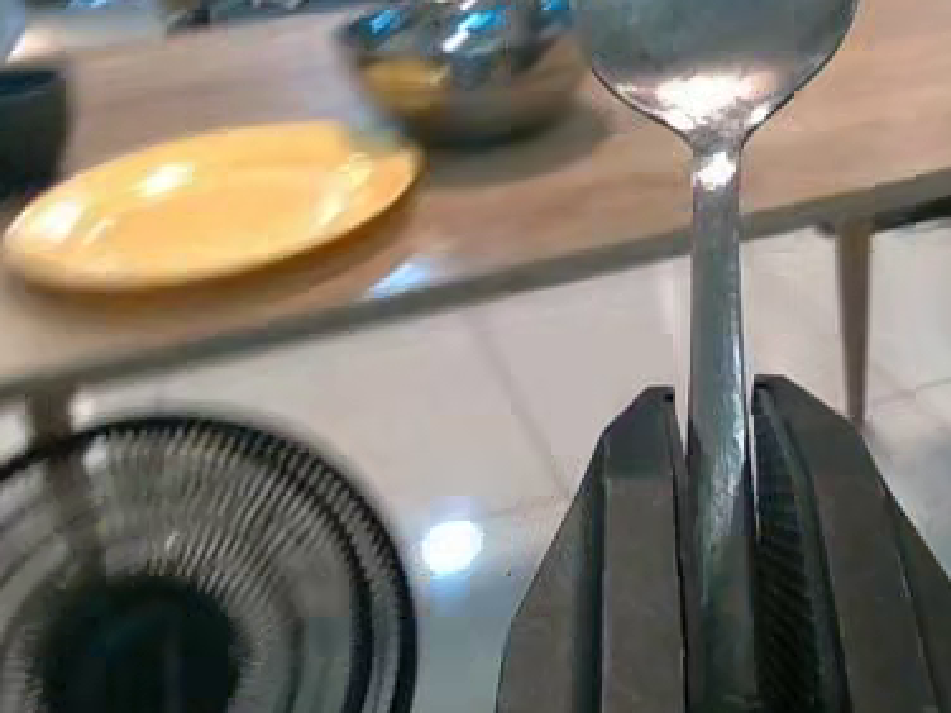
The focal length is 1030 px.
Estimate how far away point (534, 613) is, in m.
0.08
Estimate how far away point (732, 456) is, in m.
0.09
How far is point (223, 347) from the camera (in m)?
0.43
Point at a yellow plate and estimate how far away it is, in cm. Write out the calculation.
Location: (145, 218)
Edge pixels: (0, 248), (422, 164)
Size in pixels = sqrt((422 - 0)^2 + (248 - 164)^2) = 430 px
Physical size ≈ 20.3 cm
Distance = focal length * physical size / size in pixels = 1030 * 20.3 / 430 = 48.6 cm
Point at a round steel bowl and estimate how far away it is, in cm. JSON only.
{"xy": [517, 72], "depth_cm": 56.0}
